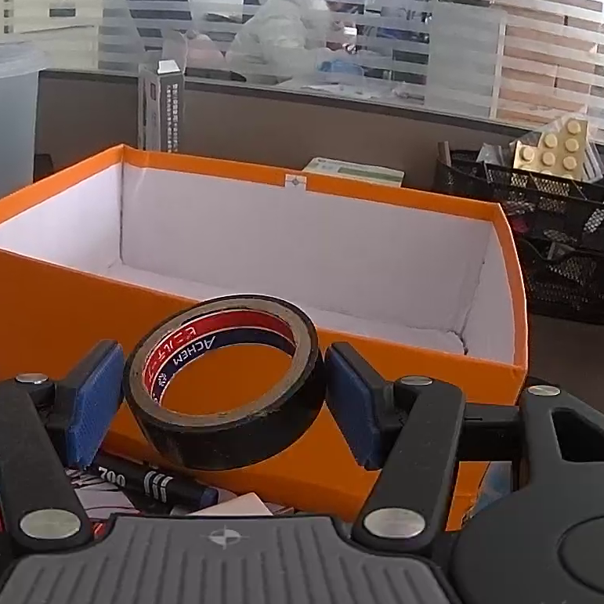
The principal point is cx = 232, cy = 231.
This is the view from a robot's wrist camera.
**xyz of the tape roll relative to the camera, in cm, axes x right, y down, z forward.**
(0.4, 4.8, 11.9)

